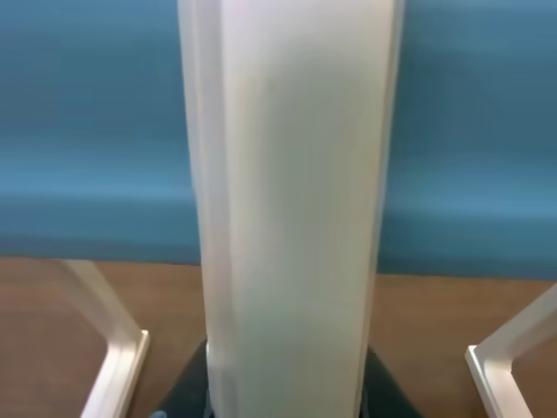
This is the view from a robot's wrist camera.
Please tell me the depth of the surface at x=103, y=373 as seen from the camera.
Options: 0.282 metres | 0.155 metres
0.282 metres
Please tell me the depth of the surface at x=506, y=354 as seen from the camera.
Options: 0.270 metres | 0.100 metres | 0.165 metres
0.270 metres
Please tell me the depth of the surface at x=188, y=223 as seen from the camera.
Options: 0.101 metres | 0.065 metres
0.101 metres
